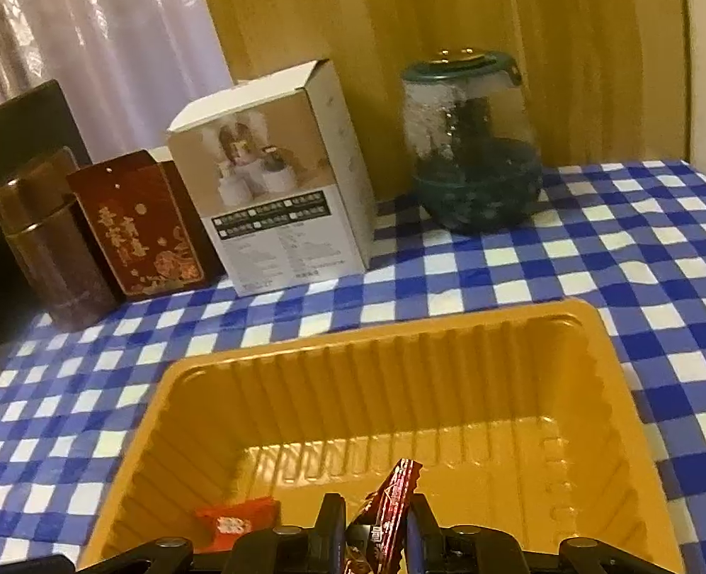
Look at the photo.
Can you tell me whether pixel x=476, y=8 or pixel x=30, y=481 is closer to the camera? pixel x=30, y=481
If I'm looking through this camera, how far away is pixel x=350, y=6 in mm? 485 mm
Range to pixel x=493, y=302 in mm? 405 mm
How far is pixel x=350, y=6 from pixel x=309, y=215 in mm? 227 mm
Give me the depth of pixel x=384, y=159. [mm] 573 mm
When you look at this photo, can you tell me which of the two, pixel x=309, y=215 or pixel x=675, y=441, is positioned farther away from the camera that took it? pixel x=309, y=215
